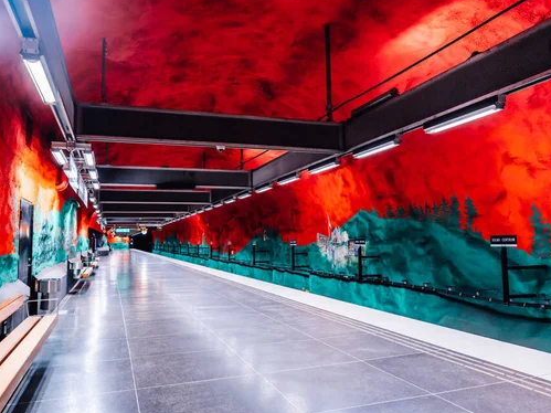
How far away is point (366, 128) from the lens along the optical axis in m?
6.18

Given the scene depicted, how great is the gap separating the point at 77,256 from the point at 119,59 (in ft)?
38.8

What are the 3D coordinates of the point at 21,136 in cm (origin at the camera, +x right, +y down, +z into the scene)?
(-428, -118, 642)

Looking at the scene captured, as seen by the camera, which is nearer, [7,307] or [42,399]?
[42,399]

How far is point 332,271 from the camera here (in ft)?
40.7

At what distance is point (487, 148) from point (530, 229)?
4.80 ft

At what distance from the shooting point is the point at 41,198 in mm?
8754

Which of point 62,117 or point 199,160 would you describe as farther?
point 199,160

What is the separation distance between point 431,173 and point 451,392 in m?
5.31

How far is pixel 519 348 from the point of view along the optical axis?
16.8 feet

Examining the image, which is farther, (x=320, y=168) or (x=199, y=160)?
(x=199, y=160)

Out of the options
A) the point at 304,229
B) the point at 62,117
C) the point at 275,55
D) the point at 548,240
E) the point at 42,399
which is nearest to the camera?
the point at 42,399

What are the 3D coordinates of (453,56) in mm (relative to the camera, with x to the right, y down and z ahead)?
(2803, -2367, 6319)

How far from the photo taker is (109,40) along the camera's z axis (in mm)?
6372

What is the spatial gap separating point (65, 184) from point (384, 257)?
9.26 metres

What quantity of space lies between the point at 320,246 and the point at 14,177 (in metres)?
9.11

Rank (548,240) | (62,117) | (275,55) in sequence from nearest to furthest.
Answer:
(62,117), (548,240), (275,55)

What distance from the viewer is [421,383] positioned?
388 centimetres

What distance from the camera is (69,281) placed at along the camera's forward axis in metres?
11.4

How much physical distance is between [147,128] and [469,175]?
5.60m

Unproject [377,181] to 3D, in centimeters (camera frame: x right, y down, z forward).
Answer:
(251, -62, 985)

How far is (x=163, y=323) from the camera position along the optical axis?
21.9 ft

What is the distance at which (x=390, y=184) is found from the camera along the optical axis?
9.43 meters
